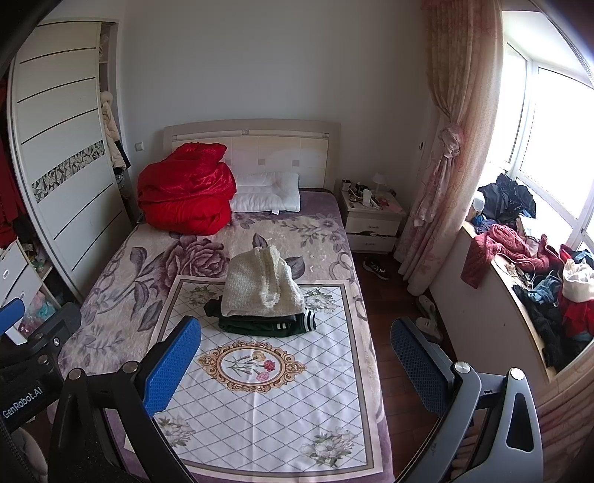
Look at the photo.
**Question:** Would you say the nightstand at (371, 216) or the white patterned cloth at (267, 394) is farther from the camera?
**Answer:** The nightstand.

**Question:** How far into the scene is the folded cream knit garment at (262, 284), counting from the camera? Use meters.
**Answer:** 0.947 m.

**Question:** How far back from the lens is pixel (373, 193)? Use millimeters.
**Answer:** 2031 mm.

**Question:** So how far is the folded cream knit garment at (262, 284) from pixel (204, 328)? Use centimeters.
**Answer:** 36.5 cm.

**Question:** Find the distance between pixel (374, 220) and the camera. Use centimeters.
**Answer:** 186.5 cm.

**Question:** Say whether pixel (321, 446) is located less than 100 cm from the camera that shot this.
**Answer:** Yes.

